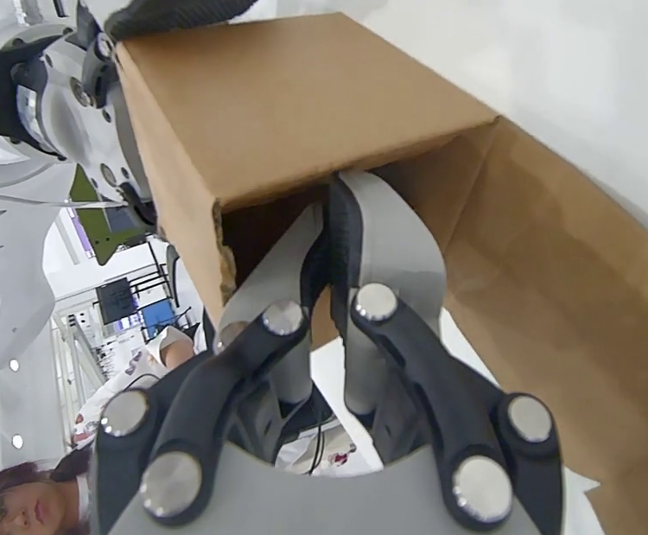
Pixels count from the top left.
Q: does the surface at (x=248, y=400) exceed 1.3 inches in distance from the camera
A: yes
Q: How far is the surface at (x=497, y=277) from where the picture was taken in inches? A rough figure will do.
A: 5 inches
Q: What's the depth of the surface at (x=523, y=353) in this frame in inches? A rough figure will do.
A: 5 inches
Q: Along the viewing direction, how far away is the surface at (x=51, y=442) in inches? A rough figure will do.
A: 184 inches
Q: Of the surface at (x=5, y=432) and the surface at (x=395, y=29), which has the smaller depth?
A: the surface at (x=395, y=29)
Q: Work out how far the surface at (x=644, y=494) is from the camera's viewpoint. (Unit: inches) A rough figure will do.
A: 4 inches
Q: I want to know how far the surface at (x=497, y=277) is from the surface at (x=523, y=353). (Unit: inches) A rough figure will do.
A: 1 inch
